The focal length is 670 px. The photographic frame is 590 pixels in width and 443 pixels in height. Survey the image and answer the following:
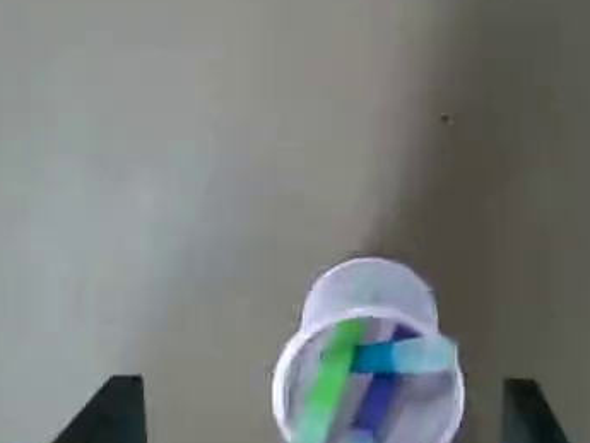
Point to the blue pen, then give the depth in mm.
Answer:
(390, 360), 319 mm

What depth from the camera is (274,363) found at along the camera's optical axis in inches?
16.72

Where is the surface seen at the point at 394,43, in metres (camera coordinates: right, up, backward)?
(0.057, 0.101, -0.370)

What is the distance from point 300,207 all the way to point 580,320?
18.4 cm

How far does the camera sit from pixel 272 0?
373mm

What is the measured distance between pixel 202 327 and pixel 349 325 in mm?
116

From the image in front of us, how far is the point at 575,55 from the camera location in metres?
0.358

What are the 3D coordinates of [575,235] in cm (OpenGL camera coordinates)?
(16.7, -0.8, -38.2)

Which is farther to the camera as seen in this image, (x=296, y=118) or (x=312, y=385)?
(x=296, y=118)

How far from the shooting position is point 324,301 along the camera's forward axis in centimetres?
36.7

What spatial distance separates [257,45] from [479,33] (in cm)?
12.7

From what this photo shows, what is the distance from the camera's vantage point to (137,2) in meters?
0.382

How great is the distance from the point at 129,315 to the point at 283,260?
103 mm

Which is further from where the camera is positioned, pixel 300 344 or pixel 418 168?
pixel 418 168

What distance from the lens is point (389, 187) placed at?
1.278 ft

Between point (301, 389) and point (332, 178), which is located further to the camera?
point (332, 178)

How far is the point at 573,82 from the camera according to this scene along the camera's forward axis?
0.362 m

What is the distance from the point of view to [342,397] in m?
0.346
